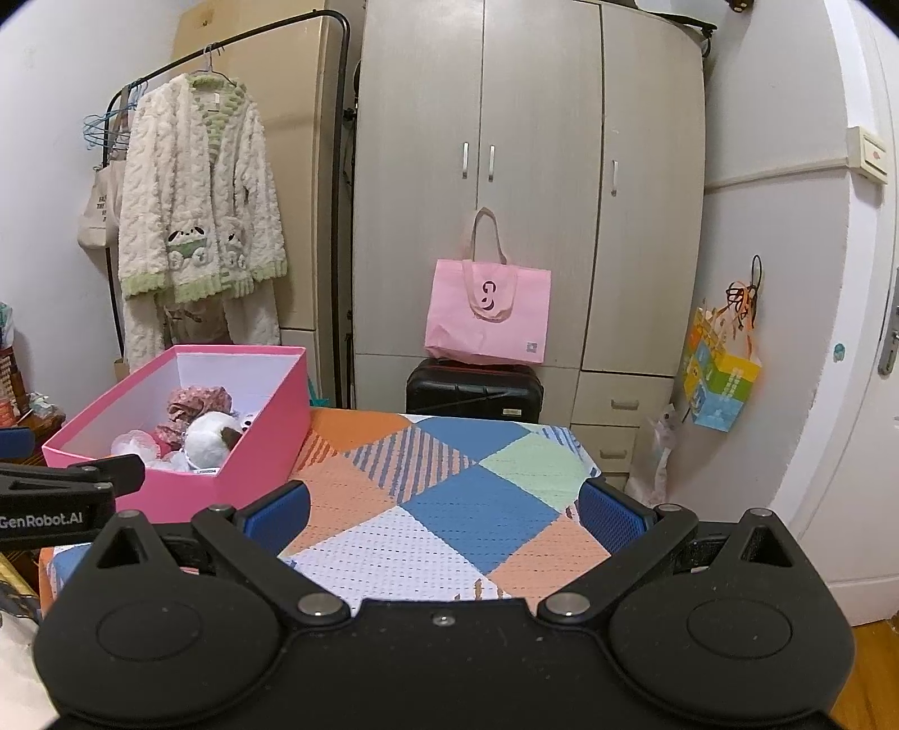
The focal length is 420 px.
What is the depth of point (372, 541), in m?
0.360
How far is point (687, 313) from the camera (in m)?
1.141
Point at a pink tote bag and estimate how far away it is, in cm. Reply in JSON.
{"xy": [487, 315], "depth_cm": 107.6}
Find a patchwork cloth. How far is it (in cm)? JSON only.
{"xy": [450, 506], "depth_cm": 41.4}
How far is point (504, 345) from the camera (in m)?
1.070
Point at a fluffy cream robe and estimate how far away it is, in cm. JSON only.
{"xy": [197, 197], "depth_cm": 86.5}
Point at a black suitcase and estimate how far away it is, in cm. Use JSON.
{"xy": [475, 393], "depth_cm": 105.2}
